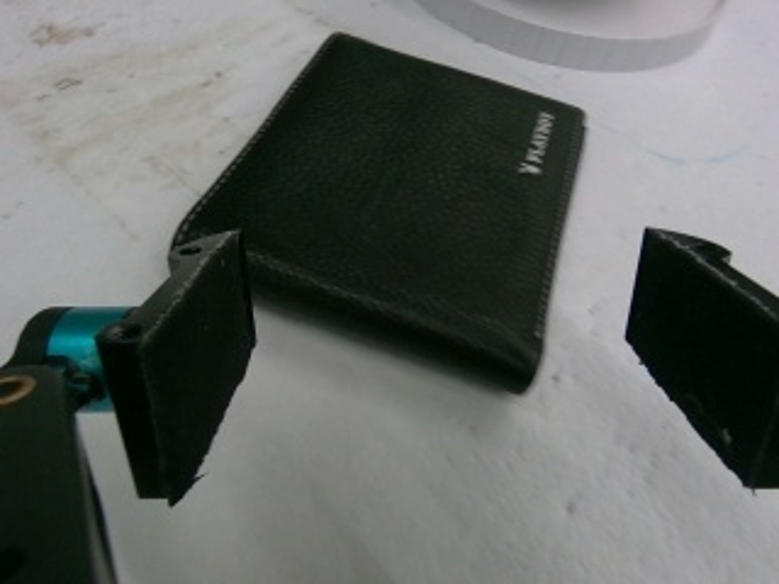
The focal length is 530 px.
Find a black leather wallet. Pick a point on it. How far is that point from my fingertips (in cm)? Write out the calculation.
Where the fingertips would meet: at (440, 322), depth ≈ 11.2 cm
Black leather wallet: at (393, 188), depth ≈ 15.1 cm
Forward = object depth - fingertip depth = 15.1 - 11.2 = 3.9 cm
Right of the fingertips ≈ -1.0 cm
Down from the fingertips ≈ -3.6 cm
Total distance = sqrt(forward^2 + right^2 + down^2) = sqrt(3.9^2 + (-1.0)^2 + (-3.6)^2) = 5.4 cm
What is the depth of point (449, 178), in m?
0.16
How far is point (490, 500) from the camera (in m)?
0.12
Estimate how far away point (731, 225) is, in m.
0.18
